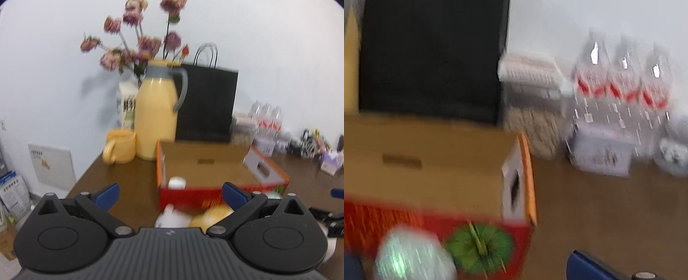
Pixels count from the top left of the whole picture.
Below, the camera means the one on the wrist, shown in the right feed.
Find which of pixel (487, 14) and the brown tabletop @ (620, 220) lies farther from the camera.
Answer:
Measured from the camera, the farther of pixel (487, 14) and the brown tabletop @ (620, 220) is pixel (487, 14).
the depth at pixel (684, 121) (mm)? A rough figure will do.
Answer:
The camera's distance to pixel (684, 121) comes out to 637 millimeters.
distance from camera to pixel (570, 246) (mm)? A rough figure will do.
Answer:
The distance from the camera to pixel (570, 246) is 384 millimeters.
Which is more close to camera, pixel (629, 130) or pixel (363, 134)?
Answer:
Weighing pixel (629, 130) against pixel (363, 134) for camera distance, the nearer is pixel (363, 134).
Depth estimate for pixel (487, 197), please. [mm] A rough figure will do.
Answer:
From the viewpoint of this photo, pixel (487, 197) is 455 millimeters away.
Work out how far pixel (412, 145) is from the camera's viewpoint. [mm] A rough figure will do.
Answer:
Along the camera's viewing axis, pixel (412, 145) is 499 millimeters out.
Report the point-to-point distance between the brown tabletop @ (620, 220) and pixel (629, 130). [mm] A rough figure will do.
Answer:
The distance of the brown tabletop @ (620, 220) from pixel (629, 130) is about 252 millimeters.
